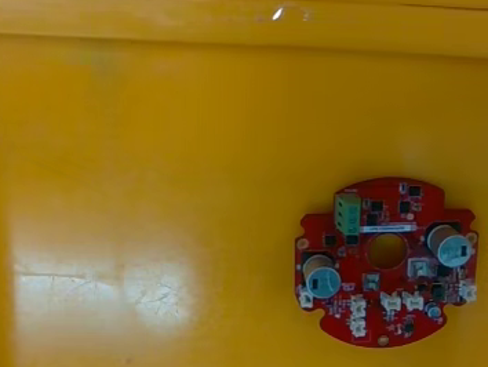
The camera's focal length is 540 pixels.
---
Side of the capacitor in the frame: right.
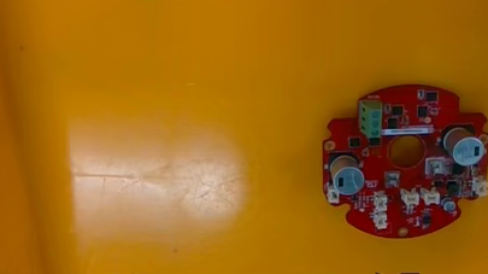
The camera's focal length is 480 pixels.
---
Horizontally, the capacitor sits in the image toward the right.
